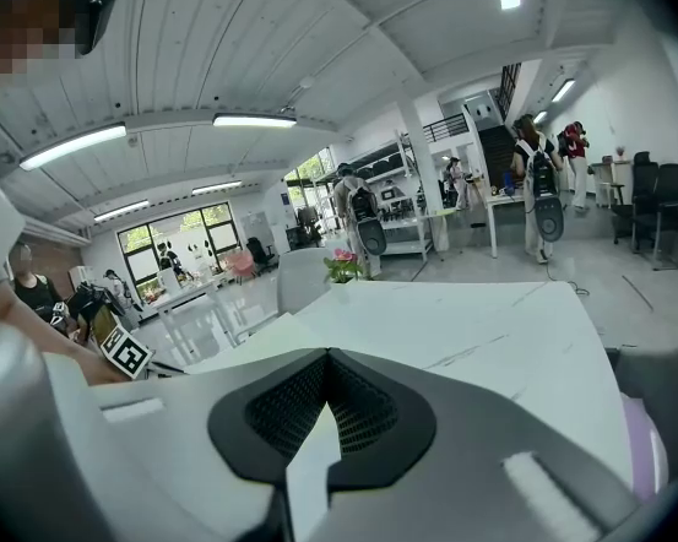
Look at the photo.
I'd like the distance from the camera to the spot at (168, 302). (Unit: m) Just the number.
1.21
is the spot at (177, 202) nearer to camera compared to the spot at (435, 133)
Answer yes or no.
yes
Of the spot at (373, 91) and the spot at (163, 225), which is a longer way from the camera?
spot at (163, 225)
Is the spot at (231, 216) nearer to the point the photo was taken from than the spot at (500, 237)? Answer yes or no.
no
